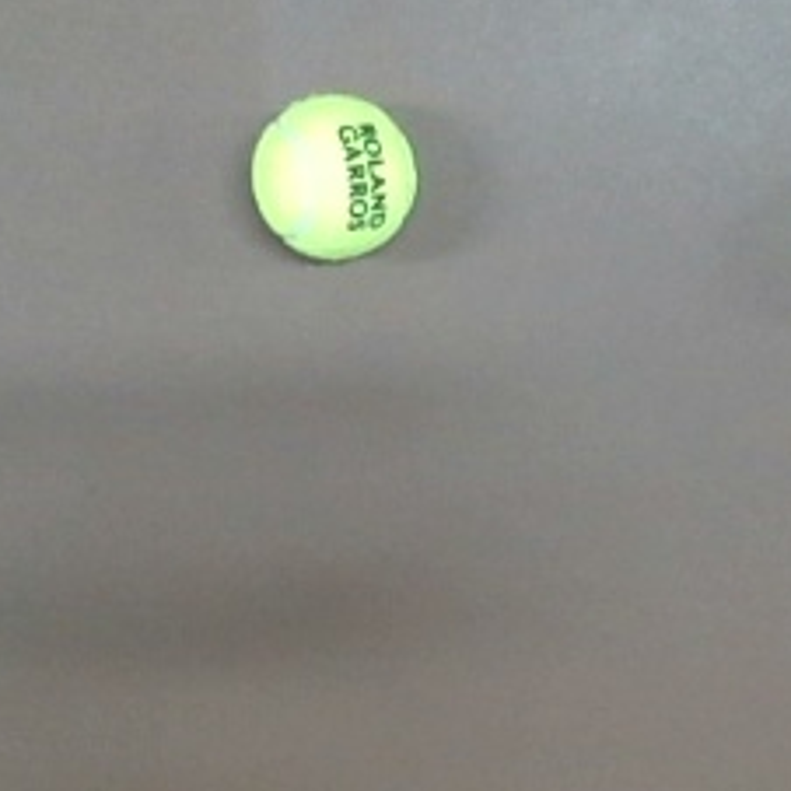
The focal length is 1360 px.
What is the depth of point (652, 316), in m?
0.622
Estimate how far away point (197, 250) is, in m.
0.615
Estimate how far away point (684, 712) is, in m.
0.666
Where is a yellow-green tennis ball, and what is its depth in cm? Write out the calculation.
Location: (337, 180)
Opposite edges: (334, 96), (334, 260)
Apparent span = 260 - 96 = 164 px
Real span ≈ 6.7 cm
Distance from the camera = focal length * real span / apparent span = 1360 * 6.7 / 164 = 55.6 cm
